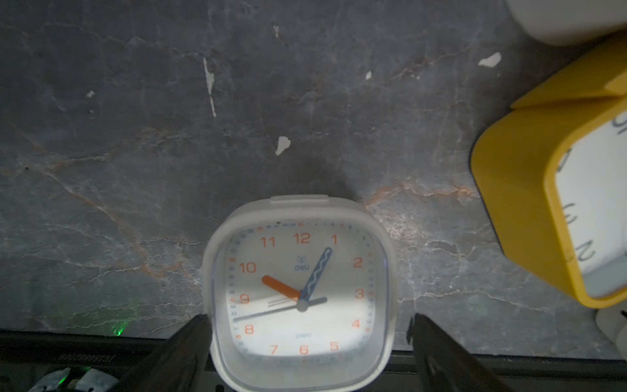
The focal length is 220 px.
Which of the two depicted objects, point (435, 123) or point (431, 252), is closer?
point (435, 123)

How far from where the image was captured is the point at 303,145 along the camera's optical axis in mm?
120

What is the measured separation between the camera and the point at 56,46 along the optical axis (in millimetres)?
101

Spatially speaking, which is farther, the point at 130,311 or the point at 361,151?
the point at 130,311

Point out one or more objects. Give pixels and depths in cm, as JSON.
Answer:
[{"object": "white square alarm clock", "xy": [300, 288], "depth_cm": 10.9}]

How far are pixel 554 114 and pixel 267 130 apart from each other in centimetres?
13.3

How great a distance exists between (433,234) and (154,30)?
0.182 m

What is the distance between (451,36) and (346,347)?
0.529ft

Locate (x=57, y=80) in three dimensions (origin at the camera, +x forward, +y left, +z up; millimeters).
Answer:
(105, 122, 53)

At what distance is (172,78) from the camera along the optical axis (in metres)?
0.107

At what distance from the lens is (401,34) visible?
0.351 ft

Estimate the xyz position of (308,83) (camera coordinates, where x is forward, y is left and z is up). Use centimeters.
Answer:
(11.1, 0.1, 5.5)

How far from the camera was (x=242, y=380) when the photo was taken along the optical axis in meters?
0.112

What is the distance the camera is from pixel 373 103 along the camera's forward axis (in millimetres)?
116

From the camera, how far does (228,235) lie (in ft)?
0.302

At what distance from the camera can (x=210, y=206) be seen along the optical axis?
0.127 metres

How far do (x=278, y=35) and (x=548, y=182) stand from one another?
0.133m
